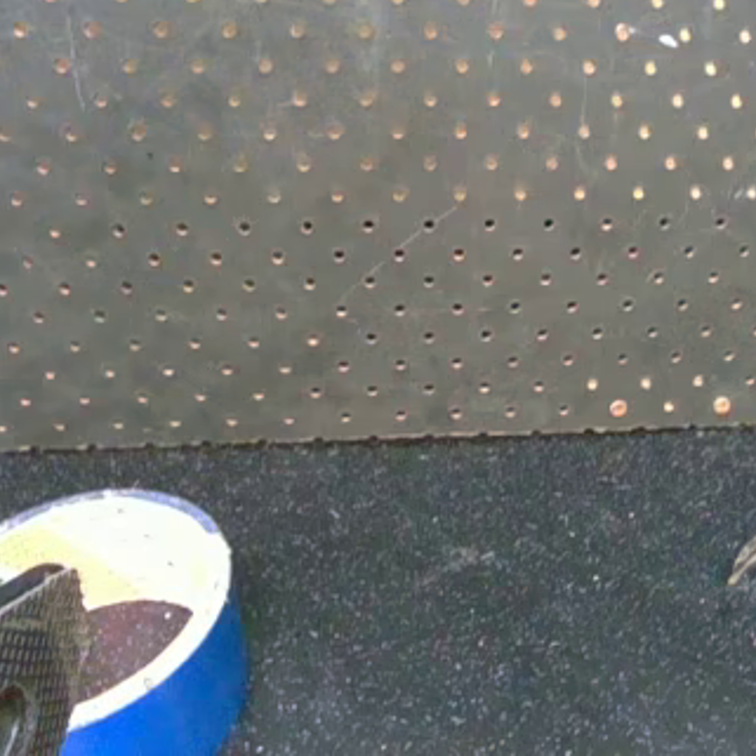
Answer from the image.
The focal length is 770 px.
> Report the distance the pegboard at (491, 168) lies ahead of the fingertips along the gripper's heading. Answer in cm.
~25.7 cm.
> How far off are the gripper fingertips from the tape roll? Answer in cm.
~20.2 cm.
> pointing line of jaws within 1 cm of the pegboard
No.
